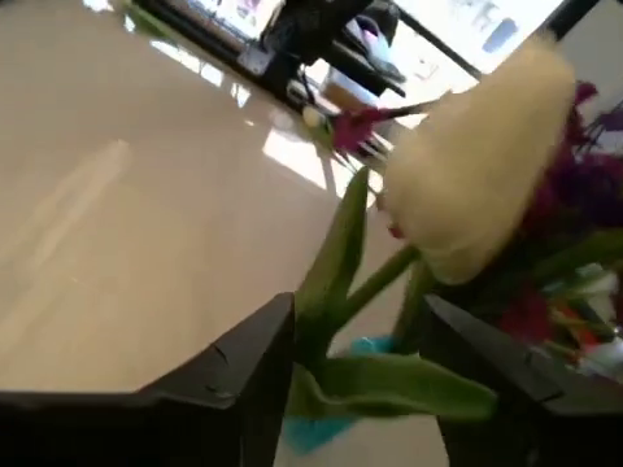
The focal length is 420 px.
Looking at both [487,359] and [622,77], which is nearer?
[487,359]

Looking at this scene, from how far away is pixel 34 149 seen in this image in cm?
43.1

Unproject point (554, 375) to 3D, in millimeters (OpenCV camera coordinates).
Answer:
(37, 22, 64)

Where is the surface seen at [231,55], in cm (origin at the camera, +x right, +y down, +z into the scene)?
(-16.0, -35.7, 84.0)

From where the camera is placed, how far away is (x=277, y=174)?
0.678 meters

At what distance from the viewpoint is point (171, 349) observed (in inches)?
15.12

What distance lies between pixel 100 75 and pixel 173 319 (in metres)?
0.376

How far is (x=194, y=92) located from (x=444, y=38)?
312.0 centimetres

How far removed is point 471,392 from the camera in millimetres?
67

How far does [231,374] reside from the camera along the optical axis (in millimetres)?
64

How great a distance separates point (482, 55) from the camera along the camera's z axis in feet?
10.787

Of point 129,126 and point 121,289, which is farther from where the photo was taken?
point 129,126

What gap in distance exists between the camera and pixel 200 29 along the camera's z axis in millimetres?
835

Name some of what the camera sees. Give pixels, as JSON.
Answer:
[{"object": "white bud", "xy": [480, 164]}]

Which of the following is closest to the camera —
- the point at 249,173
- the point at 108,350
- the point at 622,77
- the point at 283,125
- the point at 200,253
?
the point at 108,350

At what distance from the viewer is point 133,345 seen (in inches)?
14.36

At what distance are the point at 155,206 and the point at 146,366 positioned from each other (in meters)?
0.191

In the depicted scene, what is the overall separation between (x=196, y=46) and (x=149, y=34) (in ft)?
0.336
